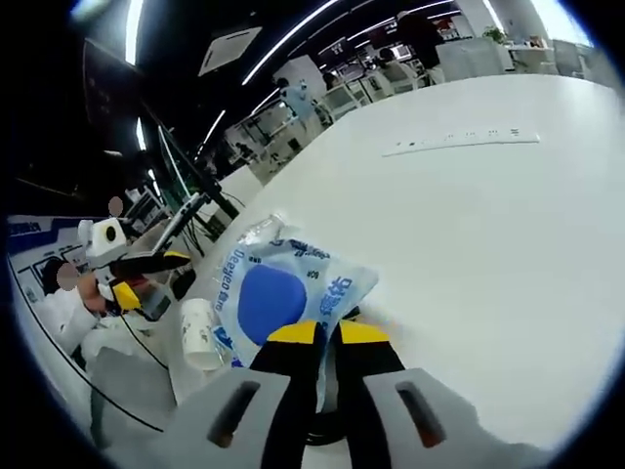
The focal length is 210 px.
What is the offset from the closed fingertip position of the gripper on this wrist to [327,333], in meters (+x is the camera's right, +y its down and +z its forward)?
(-0.009, 0.005, -0.021)

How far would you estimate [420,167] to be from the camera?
0.270 metres

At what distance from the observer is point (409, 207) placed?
22.6 cm

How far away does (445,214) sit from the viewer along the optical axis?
0.187 m

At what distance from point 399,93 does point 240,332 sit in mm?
2966

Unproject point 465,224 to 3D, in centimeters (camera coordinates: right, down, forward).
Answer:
(13.7, -0.4, 16.4)

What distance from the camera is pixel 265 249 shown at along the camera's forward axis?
0.715ft

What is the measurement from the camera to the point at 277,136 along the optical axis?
4507 millimetres

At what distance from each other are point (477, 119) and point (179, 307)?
797mm

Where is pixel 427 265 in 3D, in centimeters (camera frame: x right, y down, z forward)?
(9.1, 3.3, 16.3)

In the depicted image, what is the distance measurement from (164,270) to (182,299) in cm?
24.8

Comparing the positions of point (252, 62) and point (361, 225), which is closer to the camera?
point (361, 225)

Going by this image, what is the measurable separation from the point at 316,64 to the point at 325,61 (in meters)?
2.465

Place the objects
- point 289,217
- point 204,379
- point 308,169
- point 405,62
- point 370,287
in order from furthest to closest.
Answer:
point 405,62, point 308,169, point 289,217, point 204,379, point 370,287

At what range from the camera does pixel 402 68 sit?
175.1cm

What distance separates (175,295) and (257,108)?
5.409m

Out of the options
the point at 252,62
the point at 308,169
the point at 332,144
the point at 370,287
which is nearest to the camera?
the point at 370,287

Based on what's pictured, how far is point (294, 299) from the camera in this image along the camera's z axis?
149 millimetres

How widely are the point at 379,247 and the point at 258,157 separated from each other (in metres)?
5.015

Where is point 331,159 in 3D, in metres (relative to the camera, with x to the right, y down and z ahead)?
(0.022, -0.173, 0.503)

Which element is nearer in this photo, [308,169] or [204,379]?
[204,379]

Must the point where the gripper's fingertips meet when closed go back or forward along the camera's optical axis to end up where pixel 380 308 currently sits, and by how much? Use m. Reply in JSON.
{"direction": "forward", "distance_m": 0.033}

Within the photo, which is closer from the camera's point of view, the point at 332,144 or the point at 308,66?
the point at 332,144

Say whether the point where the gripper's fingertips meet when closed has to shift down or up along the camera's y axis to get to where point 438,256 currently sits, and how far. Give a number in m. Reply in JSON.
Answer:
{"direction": "up", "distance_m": 0.030}

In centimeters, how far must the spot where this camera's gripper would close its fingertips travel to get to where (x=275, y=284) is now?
7.0

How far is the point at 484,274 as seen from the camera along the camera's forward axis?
12.2 cm

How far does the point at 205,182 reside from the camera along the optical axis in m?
0.634
